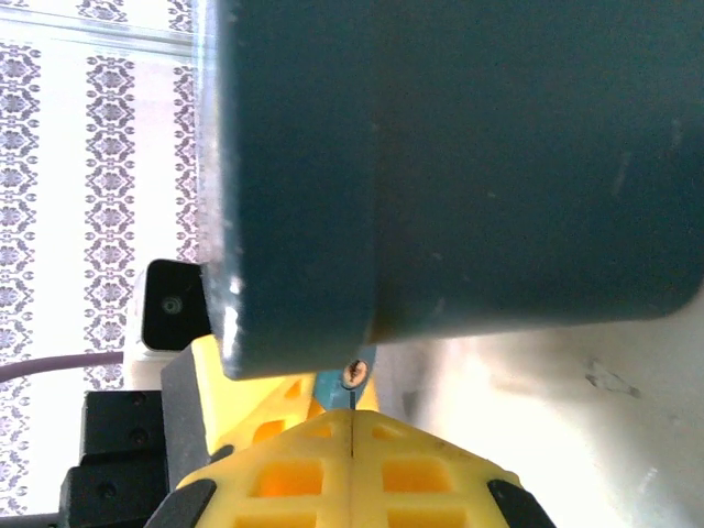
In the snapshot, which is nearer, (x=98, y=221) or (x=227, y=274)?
(x=227, y=274)

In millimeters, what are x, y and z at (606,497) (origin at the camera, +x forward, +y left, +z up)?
(87, -52, -46)

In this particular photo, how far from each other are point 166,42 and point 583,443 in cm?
85.4

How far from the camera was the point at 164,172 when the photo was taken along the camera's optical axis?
0.722 meters

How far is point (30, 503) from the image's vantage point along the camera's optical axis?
58.7 cm

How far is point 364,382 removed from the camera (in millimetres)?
117

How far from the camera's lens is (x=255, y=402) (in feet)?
0.353

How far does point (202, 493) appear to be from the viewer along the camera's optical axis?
61 millimetres

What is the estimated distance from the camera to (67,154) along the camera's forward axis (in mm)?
676

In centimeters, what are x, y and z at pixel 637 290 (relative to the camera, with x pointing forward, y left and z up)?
(7.1, -4.7, -0.4)

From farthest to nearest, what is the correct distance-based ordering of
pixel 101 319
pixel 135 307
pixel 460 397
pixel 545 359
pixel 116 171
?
pixel 116 171, pixel 101 319, pixel 135 307, pixel 460 397, pixel 545 359

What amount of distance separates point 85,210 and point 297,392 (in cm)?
70.1

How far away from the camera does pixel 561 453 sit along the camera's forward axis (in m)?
0.097

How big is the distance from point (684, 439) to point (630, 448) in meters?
0.011

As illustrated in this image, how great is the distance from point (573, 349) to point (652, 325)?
0.019 m

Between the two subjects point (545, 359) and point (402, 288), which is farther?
point (545, 359)

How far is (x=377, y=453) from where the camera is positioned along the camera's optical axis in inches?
2.81

